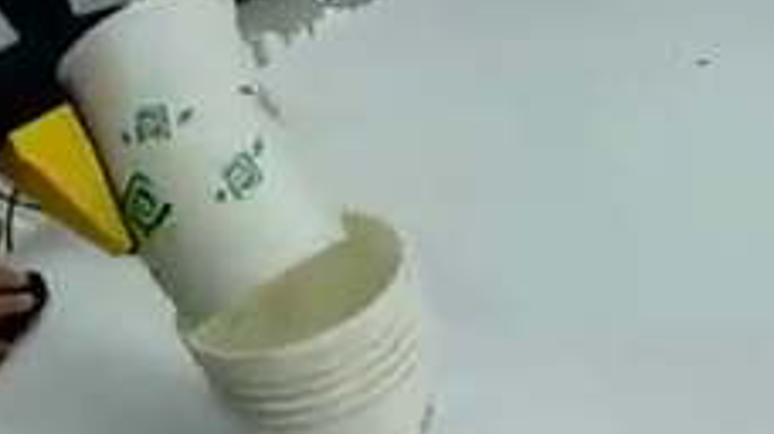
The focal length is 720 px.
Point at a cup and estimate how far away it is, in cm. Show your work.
Pixel: (218, 205)
Opposite edges: (116, 187), (268, 113)
Apparent size = sqrt((268 - 116)**2 + (187 - 113)**2) = 169 px
Real size ~ 4.9 cm
Depth = focal length * real size / apparent size = 720 * 4.9 / 169 = 20.9 cm
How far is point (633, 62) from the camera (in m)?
0.57
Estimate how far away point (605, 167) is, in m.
0.44
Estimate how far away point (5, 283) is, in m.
0.48
